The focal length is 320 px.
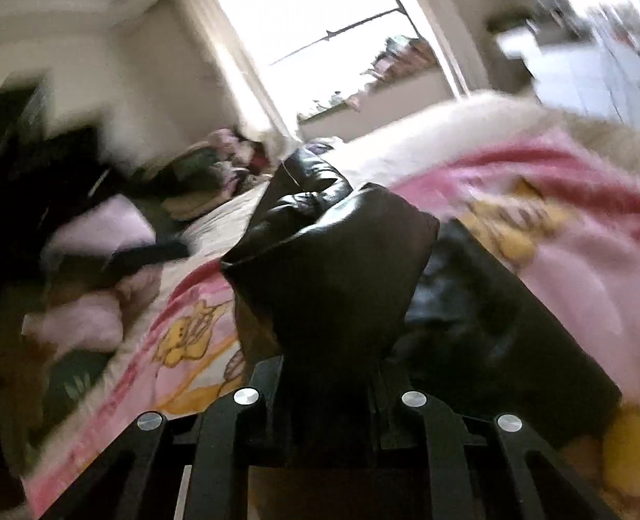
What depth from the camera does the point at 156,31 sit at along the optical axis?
2315 millimetres

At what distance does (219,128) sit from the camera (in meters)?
2.697

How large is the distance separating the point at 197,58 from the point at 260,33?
0.775 m

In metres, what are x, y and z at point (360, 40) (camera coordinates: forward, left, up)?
(2.693, -0.401, 2.266)

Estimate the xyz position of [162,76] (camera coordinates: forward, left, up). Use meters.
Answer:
(2.547, 1.609, 1.844)

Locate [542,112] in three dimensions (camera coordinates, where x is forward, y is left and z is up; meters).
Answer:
(0.682, -0.645, 0.428)

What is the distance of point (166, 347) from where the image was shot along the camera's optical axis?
24.75 inches

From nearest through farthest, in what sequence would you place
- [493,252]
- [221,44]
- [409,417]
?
[409,417] → [493,252] → [221,44]

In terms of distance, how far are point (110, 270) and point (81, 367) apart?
2.439 ft

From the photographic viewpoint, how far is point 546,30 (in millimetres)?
1177

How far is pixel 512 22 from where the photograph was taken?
167.5 cm

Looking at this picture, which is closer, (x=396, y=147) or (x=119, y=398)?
(x=119, y=398)

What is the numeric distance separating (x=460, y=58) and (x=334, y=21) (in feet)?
4.735

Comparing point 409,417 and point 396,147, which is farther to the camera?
point 396,147

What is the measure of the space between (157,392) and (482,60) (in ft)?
9.845

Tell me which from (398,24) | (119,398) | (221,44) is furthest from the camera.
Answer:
(398,24)

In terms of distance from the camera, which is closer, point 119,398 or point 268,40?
point 119,398

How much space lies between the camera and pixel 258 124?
2.533 m

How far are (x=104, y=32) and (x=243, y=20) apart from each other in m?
1.553

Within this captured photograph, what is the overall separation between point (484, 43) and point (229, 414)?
9.964ft

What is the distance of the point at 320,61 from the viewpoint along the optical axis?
2.841 m

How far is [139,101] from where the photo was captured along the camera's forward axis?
2.490 metres

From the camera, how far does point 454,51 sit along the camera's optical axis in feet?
6.567
